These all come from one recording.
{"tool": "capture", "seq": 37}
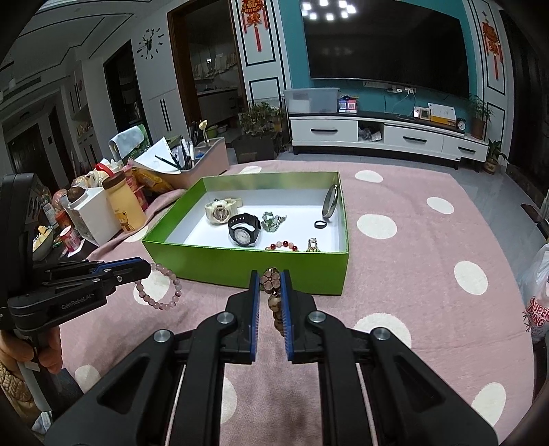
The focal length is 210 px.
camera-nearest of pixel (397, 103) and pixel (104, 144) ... Pixel (397, 103)
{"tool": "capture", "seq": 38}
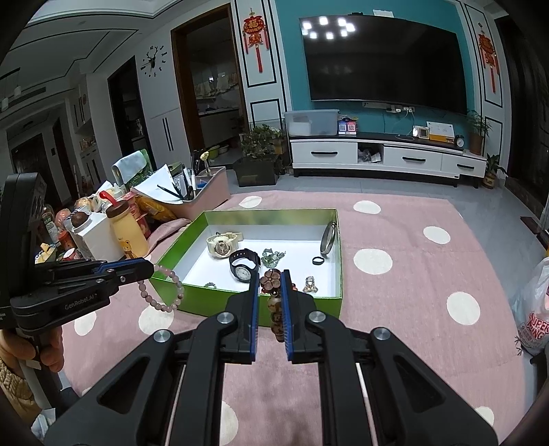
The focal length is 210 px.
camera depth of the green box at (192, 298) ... 0.9 feet
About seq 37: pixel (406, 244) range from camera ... 0.9 feet
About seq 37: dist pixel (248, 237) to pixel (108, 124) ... 12.8 feet
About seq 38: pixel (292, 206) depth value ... 1.8 feet
